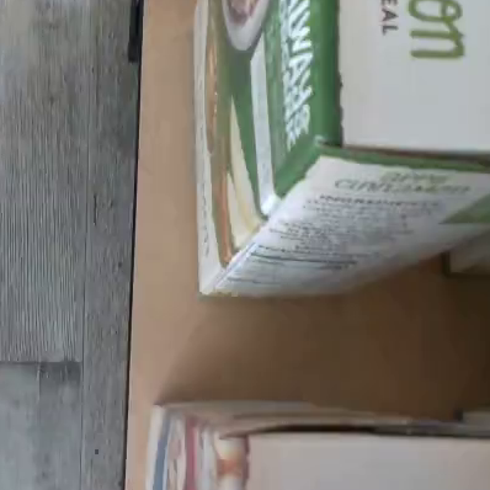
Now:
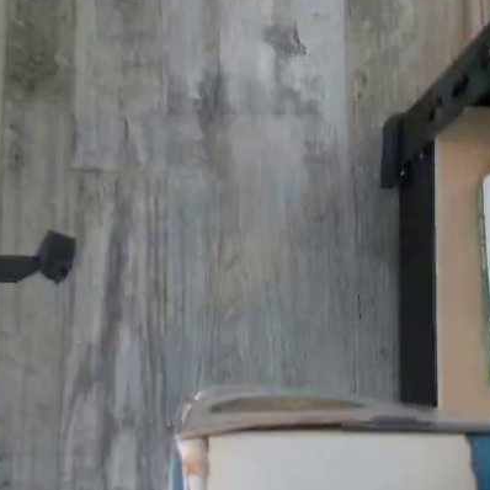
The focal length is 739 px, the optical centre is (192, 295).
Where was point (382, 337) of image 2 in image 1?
[122, 248]
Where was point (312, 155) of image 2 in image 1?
[44, 19]
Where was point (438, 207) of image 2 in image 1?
[142, 55]
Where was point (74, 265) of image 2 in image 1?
out of view
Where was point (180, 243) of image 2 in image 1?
out of view
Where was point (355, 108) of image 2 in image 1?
out of view
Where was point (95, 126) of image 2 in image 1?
out of view
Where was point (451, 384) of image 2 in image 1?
[146, 286]
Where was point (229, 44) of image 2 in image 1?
out of view
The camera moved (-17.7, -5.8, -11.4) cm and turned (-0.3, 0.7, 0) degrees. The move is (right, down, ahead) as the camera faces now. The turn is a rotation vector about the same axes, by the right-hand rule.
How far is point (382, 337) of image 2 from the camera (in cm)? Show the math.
Same point in image 1: (122, 248)
Lens distortion: small
Corrected for the turn = (122, 248) rotated by (0.3, -0.7, 0) degrees = (113, 244)
Disparity in x = 113 − 382 = -269 px
Pixels from centre = 113 − 192 = -79 px
Depth = (focal length × move right − pixels from centre × move ahead) / disparity = (739 × (-17.7) − (-79) × (-11.4)) / (-269) = (-13080.3 − 900.6) / (-269) = -13980.9 / (-269) = 52.0 cm
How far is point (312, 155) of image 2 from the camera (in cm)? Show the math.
Same point in image 1: (44, 19)
Lens distortion: small
Corrected for the turn = (44, 19) rotated by (0.3, -0.7, 0) degrees = (34, 14)
Disparity in x = 34 − 312 = -278 px
Pixels from centre = 34 − 192 = -158 px
Depth = (focal length × move right − pixels from centre × move ahead) / disparity = (739 × (-17.7) − (-158) × (-11.4)) / (-278) = (-13080.3 − 1801.2) / (-278) = -14881.5 / (-278) = 53.5 cm
